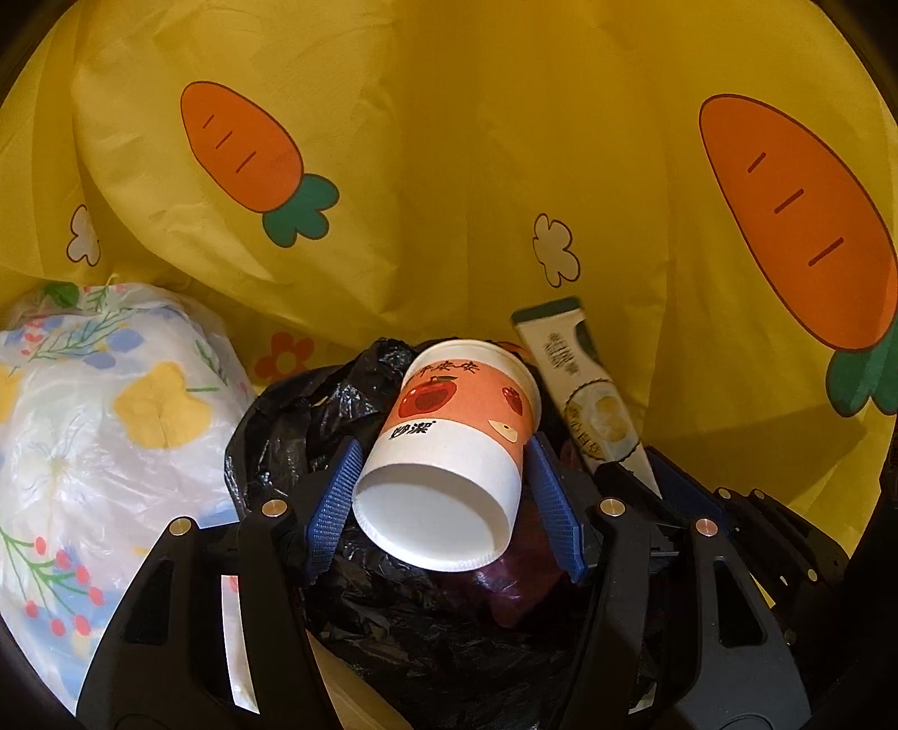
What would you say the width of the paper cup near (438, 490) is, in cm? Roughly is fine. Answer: 5
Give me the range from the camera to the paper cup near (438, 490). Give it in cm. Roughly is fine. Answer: 9
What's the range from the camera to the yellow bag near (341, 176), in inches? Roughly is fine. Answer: 8
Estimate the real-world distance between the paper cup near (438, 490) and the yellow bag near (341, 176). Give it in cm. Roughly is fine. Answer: 21
